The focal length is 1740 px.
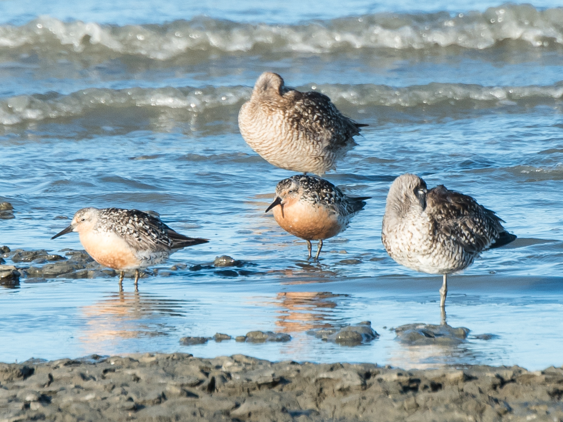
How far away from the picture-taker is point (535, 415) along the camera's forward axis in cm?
779

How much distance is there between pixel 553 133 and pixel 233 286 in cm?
1182

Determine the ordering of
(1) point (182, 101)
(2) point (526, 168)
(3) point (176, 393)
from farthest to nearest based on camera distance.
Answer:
(1) point (182, 101), (2) point (526, 168), (3) point (176, 393)

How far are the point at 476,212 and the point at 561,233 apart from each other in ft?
8.13

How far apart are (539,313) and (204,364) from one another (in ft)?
10.6

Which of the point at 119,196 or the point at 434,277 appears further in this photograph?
the point at 119,196

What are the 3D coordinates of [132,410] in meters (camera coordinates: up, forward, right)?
(-0.92, 8.03, -0.68)

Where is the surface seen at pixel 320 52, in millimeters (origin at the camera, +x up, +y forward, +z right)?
(3236, 35656, 789)

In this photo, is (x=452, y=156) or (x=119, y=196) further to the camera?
(x=452, y=156)

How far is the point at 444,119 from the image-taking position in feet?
91.1

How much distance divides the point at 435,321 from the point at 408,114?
17.3m

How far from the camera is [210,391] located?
8.53 m

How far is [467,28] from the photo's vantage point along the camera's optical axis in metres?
36.5

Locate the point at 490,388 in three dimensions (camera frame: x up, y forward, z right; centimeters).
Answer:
(-86, 844, 101)

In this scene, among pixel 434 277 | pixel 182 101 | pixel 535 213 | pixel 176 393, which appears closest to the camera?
pixel 176 393

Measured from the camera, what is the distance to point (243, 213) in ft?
59.3

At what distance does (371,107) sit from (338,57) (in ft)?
20.7

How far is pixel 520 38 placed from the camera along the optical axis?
119 feet

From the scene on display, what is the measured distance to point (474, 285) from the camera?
1312 centimetres

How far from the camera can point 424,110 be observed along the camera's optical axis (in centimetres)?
2870

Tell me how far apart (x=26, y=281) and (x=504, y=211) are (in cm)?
574

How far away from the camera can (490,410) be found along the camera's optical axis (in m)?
7.92

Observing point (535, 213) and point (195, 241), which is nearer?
point (195, 241)
